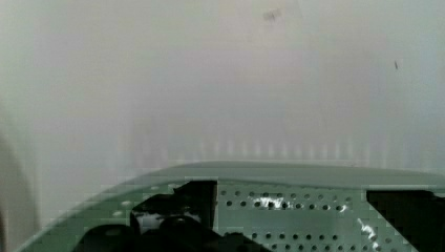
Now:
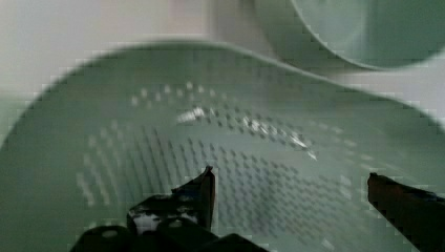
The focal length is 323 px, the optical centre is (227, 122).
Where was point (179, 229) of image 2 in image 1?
on the gripper
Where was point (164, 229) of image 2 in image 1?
on the gripper
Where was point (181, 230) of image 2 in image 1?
on the gripper
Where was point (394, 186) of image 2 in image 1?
on the gripper
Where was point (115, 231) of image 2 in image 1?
on the gripper
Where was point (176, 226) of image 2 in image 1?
on the gripper
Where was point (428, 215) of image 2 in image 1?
on the gripper
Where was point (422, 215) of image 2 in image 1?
on the gripper
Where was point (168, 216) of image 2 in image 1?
on the gripper
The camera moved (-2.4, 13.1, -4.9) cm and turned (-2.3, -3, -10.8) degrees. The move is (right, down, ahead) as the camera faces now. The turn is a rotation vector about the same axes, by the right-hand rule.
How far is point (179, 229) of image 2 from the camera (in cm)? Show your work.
Match in image 1: it moves with the camera, so can't triangulate
Depth by eye ~ 9.8 cm
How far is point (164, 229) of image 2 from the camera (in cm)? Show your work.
Match in image 1: it moves with the camera, so can't triangulate
Depth by eye ~ 9.9 cm
